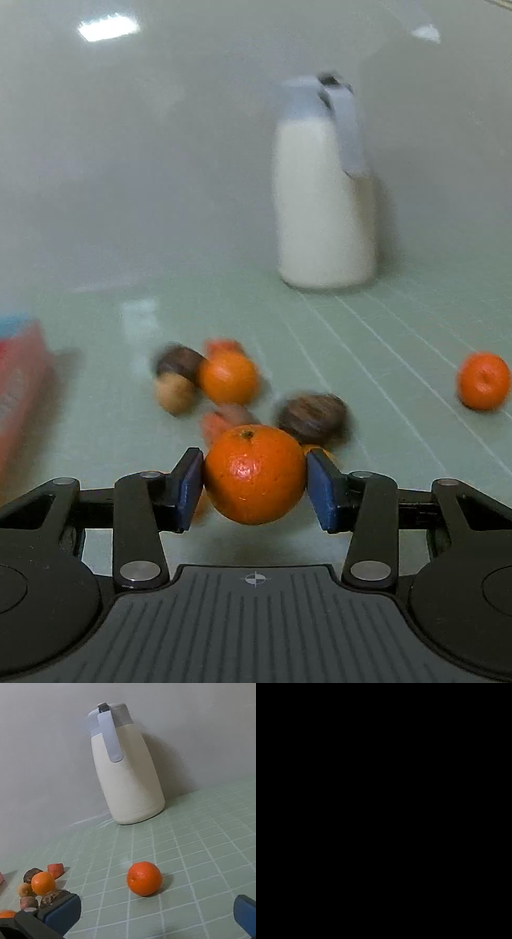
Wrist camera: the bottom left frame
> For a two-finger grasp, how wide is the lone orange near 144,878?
It's about 4.0 cm across.
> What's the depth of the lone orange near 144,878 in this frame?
24.9 cm or so.
